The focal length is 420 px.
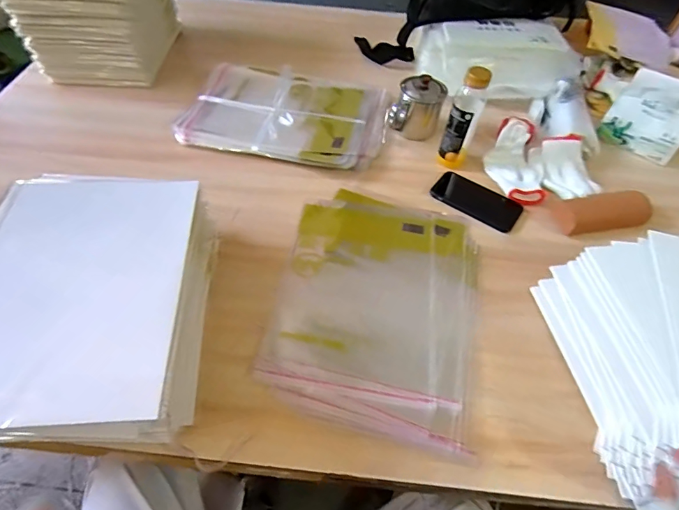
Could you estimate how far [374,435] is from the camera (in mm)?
487

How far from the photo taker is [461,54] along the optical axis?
863 millimetres

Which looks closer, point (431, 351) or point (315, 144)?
point (431, 351)

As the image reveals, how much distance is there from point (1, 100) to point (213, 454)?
0.792m

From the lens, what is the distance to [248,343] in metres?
0.532

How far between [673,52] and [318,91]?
32.82 inches

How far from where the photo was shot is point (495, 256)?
25.93 inches

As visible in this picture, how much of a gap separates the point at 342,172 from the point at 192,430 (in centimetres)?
47.0

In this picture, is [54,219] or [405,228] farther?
[405,228]

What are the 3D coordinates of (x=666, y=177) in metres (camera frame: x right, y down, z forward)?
(0.619, -0.147, 0.809)

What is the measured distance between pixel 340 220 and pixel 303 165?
13.4 cm

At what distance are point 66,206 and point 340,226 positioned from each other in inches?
14.84

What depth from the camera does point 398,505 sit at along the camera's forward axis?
61.8 centimetres

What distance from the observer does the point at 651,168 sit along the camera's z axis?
2.689ft

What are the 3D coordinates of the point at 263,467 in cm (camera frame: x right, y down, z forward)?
(-8.4, 23.3, 45.7)

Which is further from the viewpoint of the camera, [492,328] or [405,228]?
[405,228]

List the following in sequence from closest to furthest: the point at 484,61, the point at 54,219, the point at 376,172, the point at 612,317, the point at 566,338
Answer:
1. the point at 54,219
2. the point at 612,317
3. the point at 566,338
4. the point at 376,172
5. the point at 484,61

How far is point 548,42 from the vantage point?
896 mm

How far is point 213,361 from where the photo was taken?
0.513 meters

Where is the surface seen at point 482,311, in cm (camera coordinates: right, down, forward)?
(20.0, 7.9, 59.2)

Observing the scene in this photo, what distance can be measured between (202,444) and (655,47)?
1.224 metres

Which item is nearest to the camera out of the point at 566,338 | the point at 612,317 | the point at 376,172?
the point at 612,317

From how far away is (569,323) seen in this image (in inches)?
22.13
